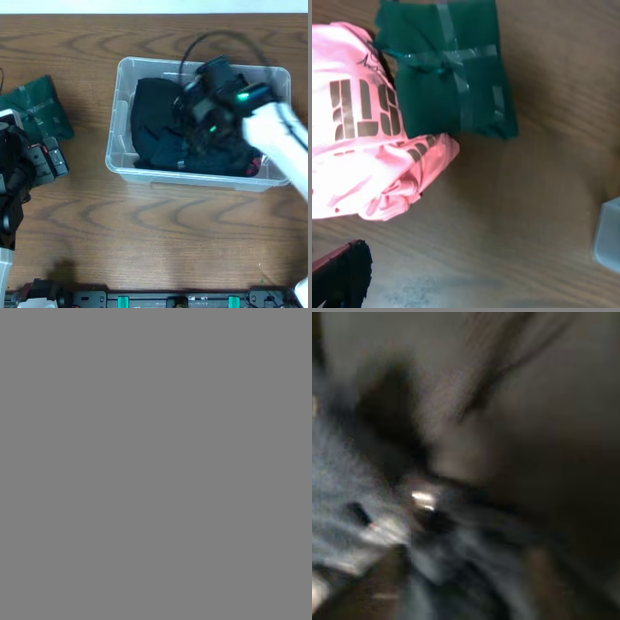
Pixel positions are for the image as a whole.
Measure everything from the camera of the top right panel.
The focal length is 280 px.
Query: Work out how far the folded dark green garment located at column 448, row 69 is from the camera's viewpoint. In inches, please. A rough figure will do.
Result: Looks like 12 inches.
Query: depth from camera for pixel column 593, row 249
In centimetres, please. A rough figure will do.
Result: Maybe 30 centimetres.
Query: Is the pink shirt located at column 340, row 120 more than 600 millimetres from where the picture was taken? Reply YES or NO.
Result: NO.
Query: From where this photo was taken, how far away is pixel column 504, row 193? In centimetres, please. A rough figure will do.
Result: Its depth is about 32 centimetres.
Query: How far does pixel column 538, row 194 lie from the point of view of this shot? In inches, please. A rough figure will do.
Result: Maybe 12 inches.
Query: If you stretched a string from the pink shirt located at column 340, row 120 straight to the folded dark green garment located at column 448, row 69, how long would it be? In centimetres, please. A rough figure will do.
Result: Best guess: 12 centimetres.
